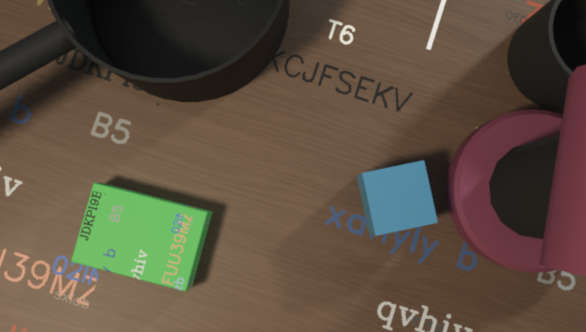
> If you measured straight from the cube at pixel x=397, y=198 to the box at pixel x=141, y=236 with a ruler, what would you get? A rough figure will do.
20 cm
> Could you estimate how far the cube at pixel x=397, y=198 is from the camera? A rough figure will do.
46 cm
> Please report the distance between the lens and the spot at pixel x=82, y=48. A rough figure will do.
42 cm
